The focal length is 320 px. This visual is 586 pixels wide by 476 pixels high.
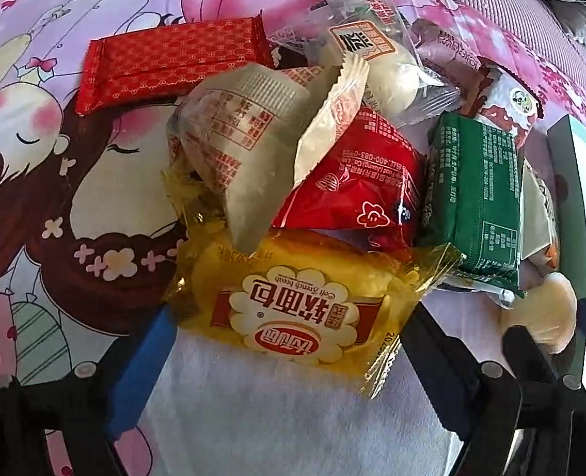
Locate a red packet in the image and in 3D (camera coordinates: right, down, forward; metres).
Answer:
(364, 185), at (0.027, -0.020, 0.116)

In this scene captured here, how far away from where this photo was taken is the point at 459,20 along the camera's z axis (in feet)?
0.754

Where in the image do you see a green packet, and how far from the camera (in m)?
(478, 195), 0.114 m

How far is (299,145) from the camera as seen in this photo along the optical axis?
0.256 feet

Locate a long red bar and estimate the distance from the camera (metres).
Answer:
(173, 61), 0.153 metres

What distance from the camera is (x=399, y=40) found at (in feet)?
0.459

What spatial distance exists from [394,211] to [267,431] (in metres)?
0.106

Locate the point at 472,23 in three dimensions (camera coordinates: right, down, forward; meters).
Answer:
(0.190, -0.219, 0.234)

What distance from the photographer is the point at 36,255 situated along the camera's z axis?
0.121 m

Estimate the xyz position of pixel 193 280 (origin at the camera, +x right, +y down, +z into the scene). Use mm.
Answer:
(-34, 15, 106)

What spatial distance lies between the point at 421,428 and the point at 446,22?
0.321 meters

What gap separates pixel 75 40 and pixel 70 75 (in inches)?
1.32

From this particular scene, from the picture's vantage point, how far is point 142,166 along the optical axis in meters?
0.145

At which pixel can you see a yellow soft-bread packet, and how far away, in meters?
(307, 309), 0.105 meters

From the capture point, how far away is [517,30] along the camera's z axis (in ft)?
0.876

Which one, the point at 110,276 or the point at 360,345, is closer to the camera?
the point at 360,345

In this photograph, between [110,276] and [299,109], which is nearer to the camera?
[299,109]

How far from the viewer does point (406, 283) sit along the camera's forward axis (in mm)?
105

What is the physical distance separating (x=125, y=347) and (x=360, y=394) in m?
0.103

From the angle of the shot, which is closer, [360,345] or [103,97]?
[360,345]

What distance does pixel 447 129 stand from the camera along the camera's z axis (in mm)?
124

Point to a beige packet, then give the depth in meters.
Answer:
(251, 144), 0.081 meters
